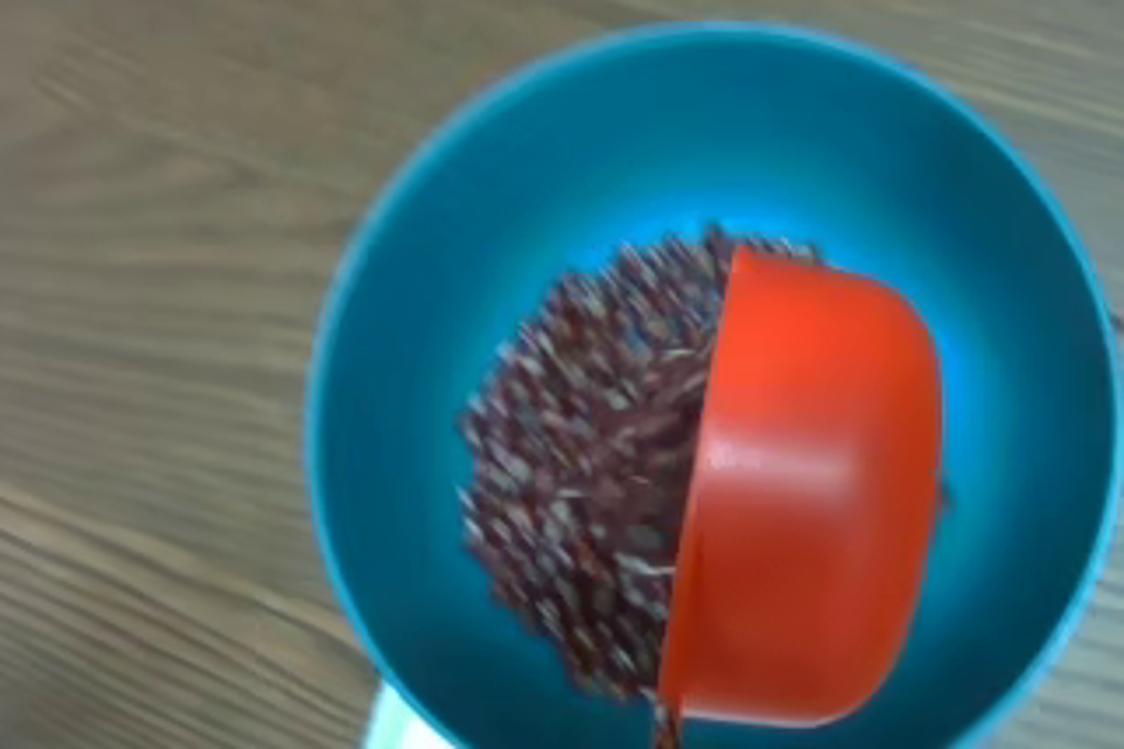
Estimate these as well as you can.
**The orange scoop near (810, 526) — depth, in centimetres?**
12.8 cm from the camera.

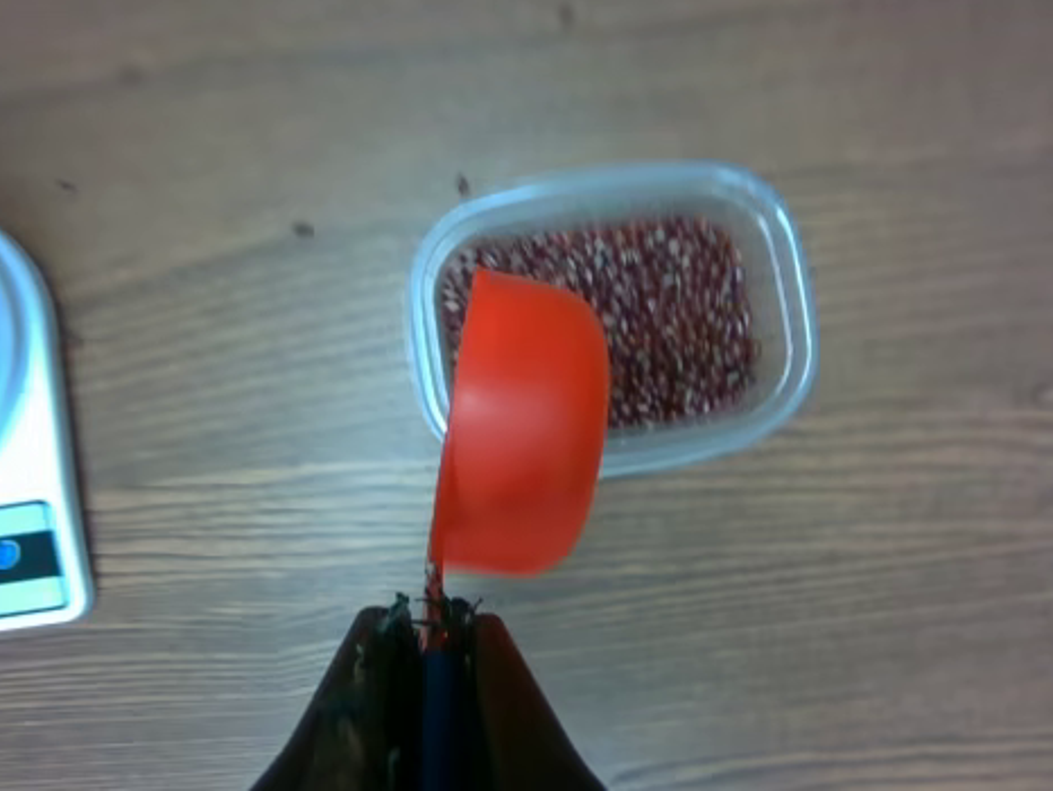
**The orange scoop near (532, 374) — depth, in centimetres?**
12.9 cm from the camera.

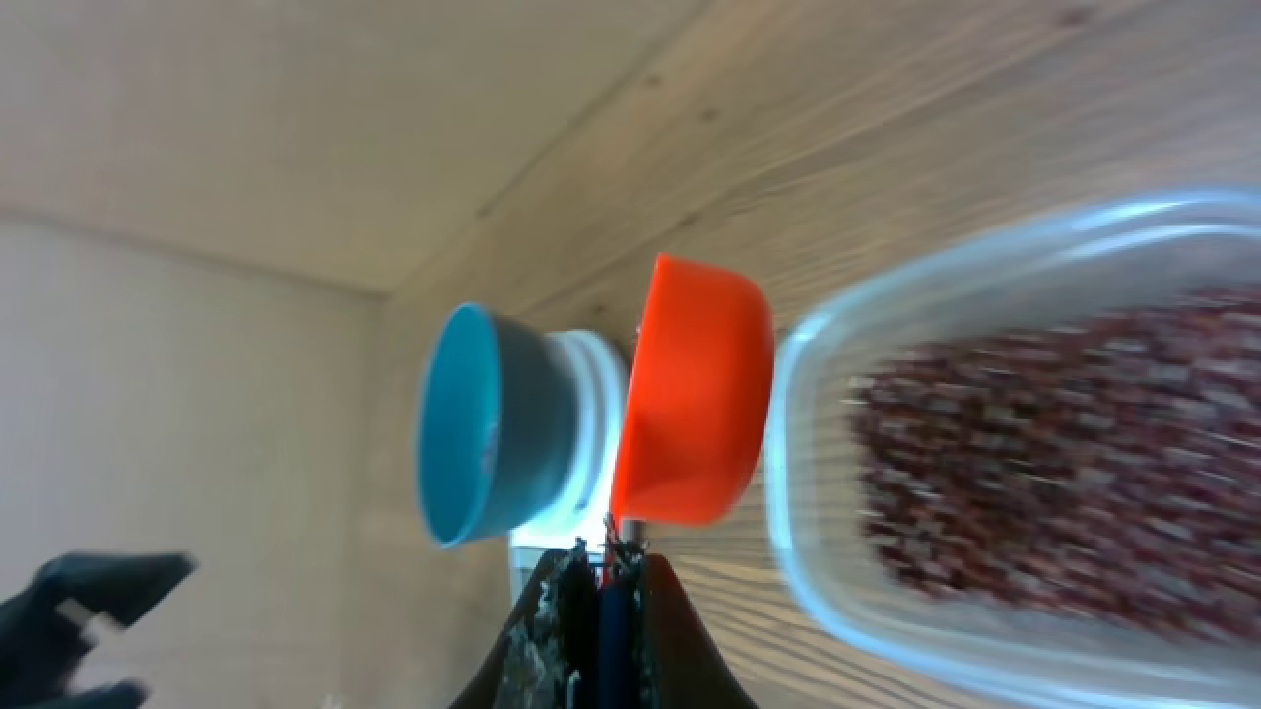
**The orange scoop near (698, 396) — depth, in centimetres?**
12.8 cm from the camera.

